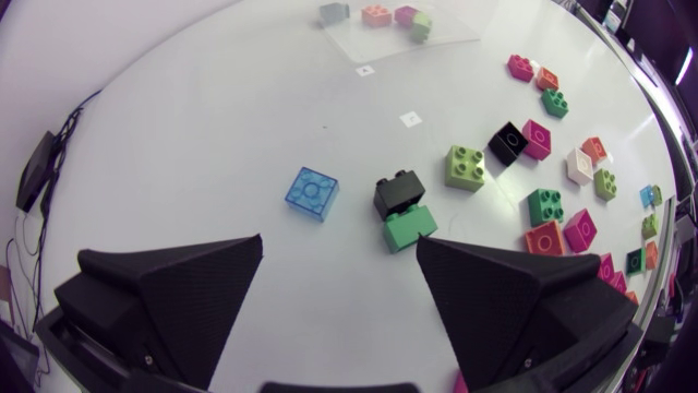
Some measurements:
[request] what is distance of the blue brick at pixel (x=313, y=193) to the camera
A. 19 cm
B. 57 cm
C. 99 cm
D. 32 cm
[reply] A
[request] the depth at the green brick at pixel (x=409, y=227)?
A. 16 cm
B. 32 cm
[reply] A
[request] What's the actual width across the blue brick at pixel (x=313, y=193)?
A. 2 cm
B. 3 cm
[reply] B
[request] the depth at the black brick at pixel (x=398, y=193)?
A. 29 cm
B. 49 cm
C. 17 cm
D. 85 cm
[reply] C
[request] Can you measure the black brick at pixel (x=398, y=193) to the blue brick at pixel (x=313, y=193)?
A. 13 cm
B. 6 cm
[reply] B
